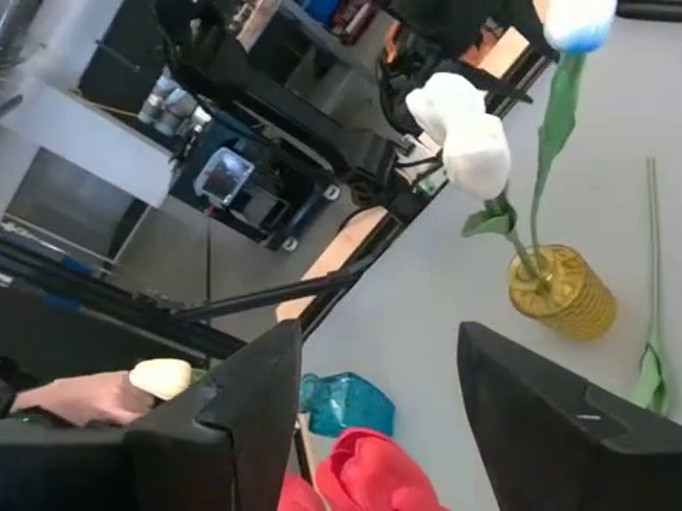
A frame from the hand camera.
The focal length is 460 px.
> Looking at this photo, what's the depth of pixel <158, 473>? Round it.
approximately 4 cm
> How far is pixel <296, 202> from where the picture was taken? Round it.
approximately 299 cm
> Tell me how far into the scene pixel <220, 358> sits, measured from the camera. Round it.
approximately 75 cm
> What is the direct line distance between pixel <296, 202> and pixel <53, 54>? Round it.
approximately 274 cm
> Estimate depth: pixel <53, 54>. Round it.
approximately 392 cm
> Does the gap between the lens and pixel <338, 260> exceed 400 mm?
yes
